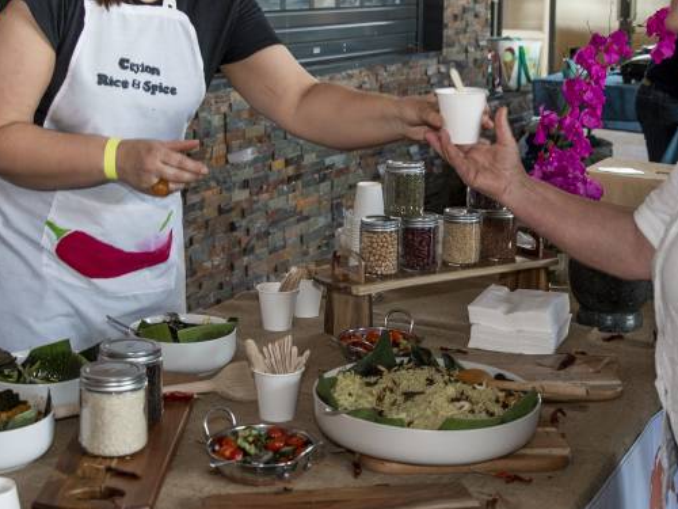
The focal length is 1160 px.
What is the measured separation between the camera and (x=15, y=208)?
2447 mm

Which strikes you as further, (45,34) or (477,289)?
(477,289)

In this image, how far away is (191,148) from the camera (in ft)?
6.82

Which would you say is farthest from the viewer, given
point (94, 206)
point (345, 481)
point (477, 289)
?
point (477, 289)

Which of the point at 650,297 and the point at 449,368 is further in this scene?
the point at 650,297

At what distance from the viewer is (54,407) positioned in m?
1.94

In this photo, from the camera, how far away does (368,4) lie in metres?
6.13

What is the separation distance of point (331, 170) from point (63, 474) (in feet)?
13.5

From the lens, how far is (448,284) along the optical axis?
294cm

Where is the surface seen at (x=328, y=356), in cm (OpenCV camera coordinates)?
(-2, 20, 235)

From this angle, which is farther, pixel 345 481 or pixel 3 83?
pixel 3 83

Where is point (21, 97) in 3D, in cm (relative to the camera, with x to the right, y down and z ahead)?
(-60, -30, 221)

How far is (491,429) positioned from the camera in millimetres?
1764

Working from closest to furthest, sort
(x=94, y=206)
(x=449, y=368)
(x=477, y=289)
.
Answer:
(x=449, y=368) < (x=94, y=206) < (x=477, y=289)

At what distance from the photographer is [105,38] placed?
2.36 meters

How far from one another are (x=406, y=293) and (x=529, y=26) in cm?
1283

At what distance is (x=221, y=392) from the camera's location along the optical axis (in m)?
2.09

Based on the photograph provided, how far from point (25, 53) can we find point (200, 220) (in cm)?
258

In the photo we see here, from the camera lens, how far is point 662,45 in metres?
2.77

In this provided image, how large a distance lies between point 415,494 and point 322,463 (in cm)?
20

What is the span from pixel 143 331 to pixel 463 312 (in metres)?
0.81

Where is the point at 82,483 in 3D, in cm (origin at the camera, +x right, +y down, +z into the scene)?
(-37, 33, 170)

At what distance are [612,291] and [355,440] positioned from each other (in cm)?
96
